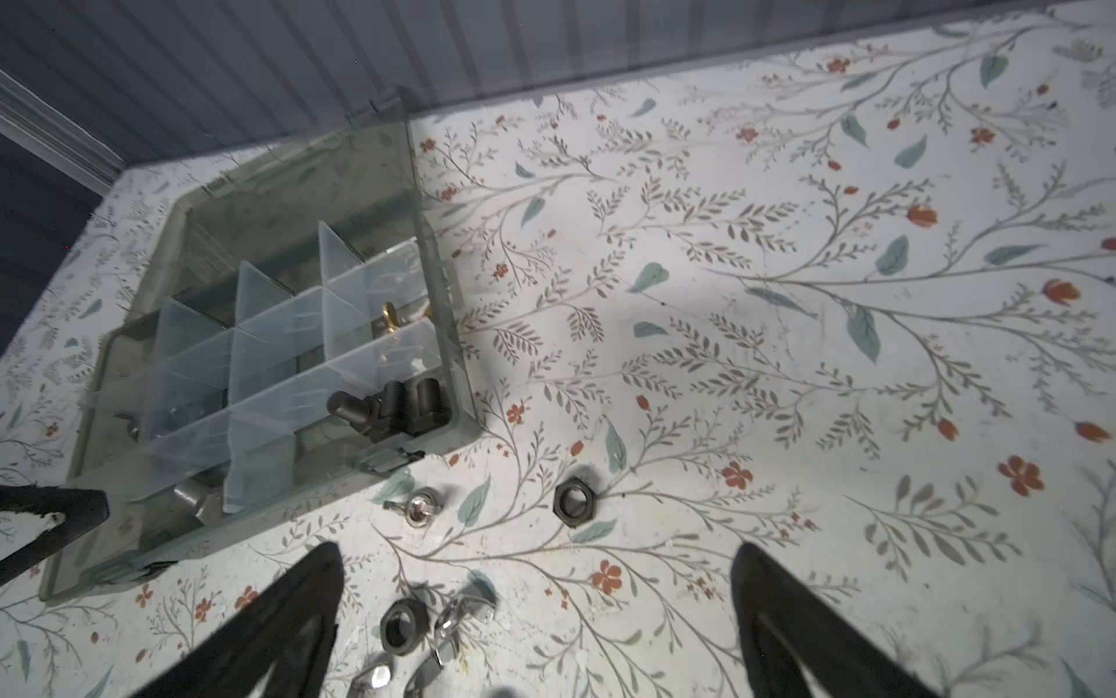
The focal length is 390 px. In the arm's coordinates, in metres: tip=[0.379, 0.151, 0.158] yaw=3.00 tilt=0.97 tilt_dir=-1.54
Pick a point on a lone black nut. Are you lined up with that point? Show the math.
Lone black nut: pixel (574, 499)
Spot straight below the gripper: (604, 566)
Offset right in the picture ≈ -0.016 m
Offset up in the picture ≈ 0.033 m
Picture right, in the arm's axes = (cos(yaw), sin(yaw)) = (cos(3.00), sin(3.00)) = (-0.990, 0.141)
Picture up, in the arm's axes = (-sin(yaw), cos(yaw)) = (-0.141, -0.990)
Move = offset right × picture right + offset up × picture up = -0.016 × (-0.990, 0.141) + 0.033 × (-0.141, -0.990) = (0.011, -0.035) m
Target = tip + move = (0.379, 0.151) + (0.011, -0.035) = (0.390, 0.116) m
Distance to move = √(0.011² + (-0.035)²) = 0.037 m
Lined up (within 0.02 m)? 0.037 ≥ 0.02, so no
